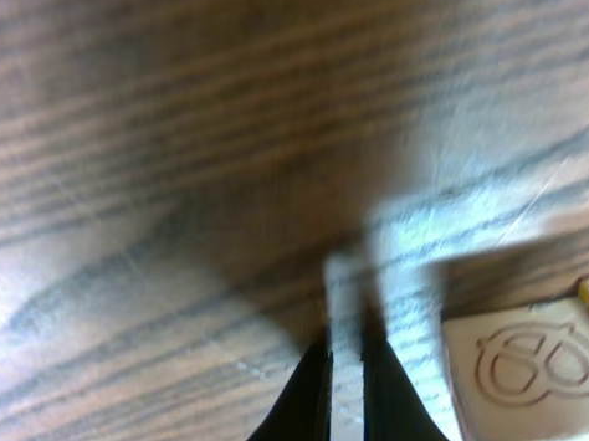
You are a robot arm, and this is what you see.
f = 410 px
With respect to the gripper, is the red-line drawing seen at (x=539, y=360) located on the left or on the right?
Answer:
Right
